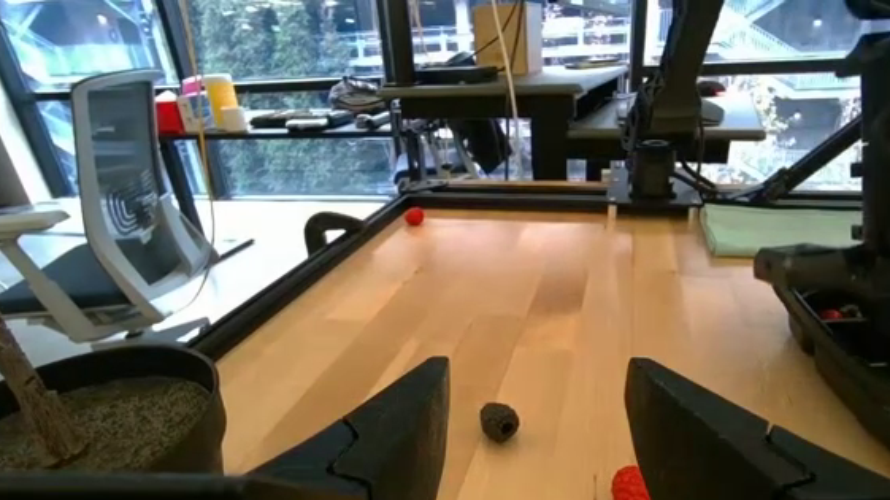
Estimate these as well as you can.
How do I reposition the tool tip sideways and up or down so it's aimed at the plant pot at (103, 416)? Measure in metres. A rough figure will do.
0.20 m left; 0.08 m down
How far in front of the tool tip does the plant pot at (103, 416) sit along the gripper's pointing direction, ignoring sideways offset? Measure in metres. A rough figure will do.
0.11 m
